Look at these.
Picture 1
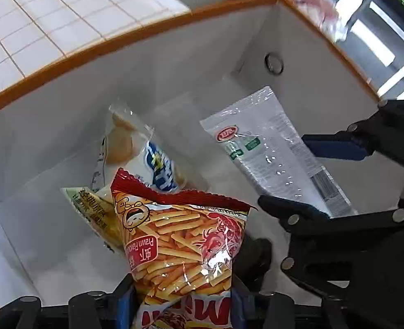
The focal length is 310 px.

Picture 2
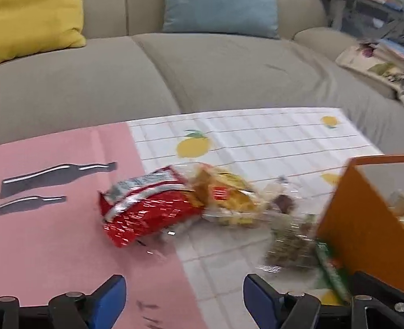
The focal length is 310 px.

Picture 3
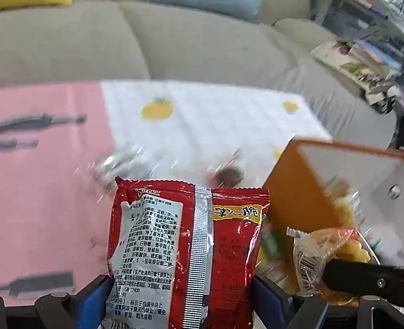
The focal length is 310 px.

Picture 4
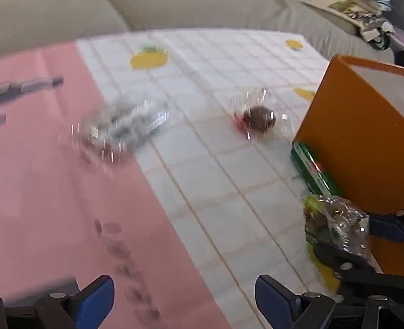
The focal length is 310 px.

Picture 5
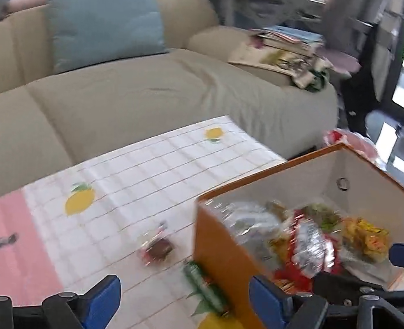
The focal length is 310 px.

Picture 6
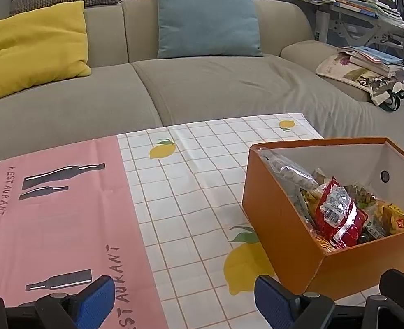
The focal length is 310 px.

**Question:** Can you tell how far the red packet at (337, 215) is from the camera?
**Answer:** 0.392 m, roughly.

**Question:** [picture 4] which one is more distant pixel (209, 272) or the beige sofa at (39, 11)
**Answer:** It would be the beige sofa at (39, 11).

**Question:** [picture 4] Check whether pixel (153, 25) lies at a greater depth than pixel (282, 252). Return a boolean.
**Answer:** True

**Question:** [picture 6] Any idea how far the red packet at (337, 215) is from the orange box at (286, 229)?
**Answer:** Roughly 0.094 m.

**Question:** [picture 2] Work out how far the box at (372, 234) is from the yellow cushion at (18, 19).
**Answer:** roughly 1.009 m

